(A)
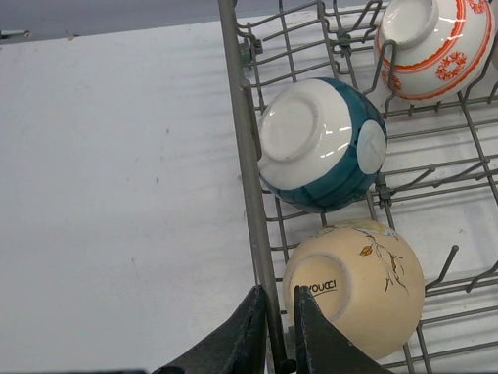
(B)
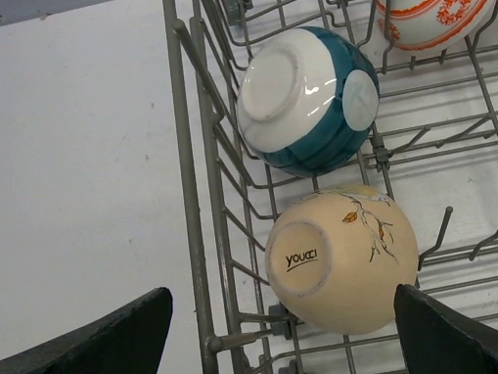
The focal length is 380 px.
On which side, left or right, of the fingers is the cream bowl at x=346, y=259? right
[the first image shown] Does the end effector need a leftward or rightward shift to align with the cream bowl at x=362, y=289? right
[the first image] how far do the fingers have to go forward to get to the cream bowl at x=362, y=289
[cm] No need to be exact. 6
